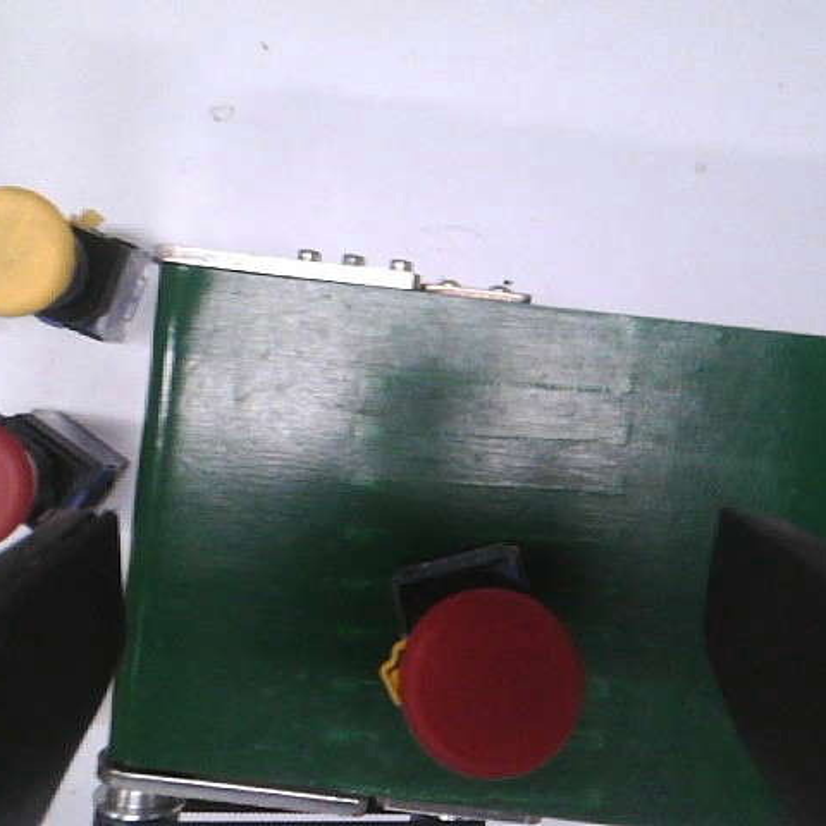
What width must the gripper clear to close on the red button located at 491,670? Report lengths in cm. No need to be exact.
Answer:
Looks like 4 cm.
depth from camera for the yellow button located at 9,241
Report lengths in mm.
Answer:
Its depth is about 247 mm.
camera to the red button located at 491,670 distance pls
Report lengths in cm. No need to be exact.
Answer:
Depth: 18 cm.
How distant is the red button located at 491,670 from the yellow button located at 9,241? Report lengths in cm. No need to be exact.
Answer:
Somewhere around 18 cm.
